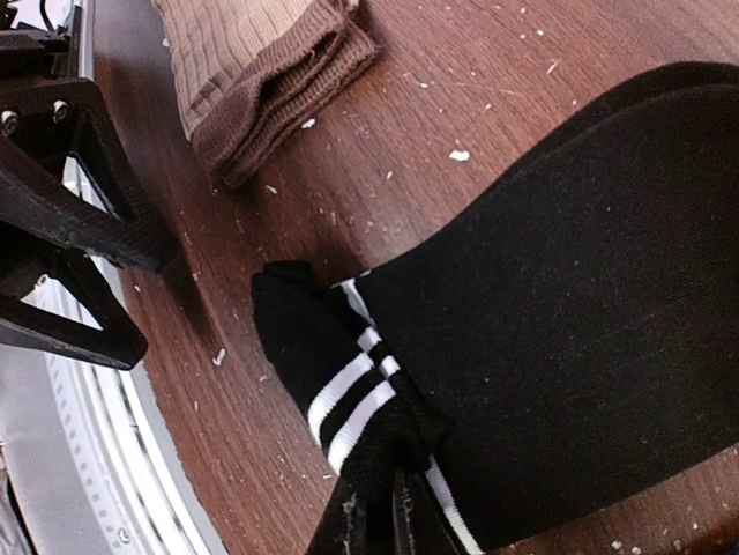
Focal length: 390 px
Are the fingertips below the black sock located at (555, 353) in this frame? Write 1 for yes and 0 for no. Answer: 1
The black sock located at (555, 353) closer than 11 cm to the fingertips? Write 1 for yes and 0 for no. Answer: 1
